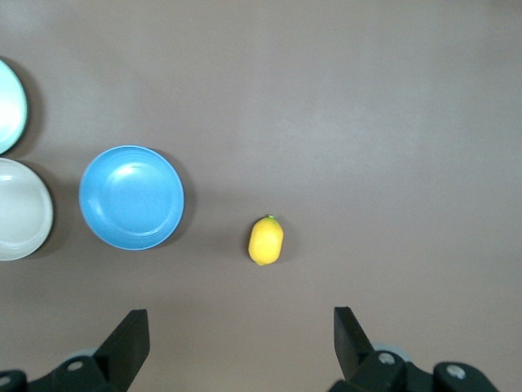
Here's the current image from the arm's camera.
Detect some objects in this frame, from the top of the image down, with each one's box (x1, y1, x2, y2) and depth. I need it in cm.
blue plate: [0, 60, 28, 154], 59.6 cm
blue plate: [79, 145, 184, 250], 61.5 cm
white plate: [0, 158, 53, 261], 62.3 cm
yellow lemon: [248, 215, 284, 265], 55.3 cm

